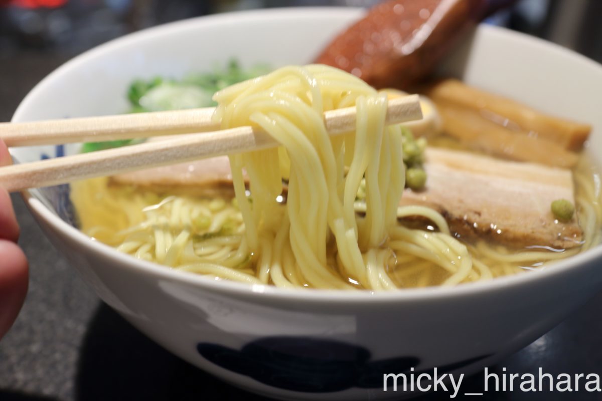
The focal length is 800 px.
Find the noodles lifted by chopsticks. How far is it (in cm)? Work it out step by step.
Position in the image: (325, 184)
Edges: (260, 78), (388, 287)
Apparent size = sqrt((388 - 260)^2 + (287 - 78)^2) = 245 px
Actual size ≈ 6.3 cm
Depth = focal length * actual size / apparent size = 800 * 6.3 / 245 = 20.6 cm
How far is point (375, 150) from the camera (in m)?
0.199
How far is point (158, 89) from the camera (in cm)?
28.4
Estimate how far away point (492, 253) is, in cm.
23.1
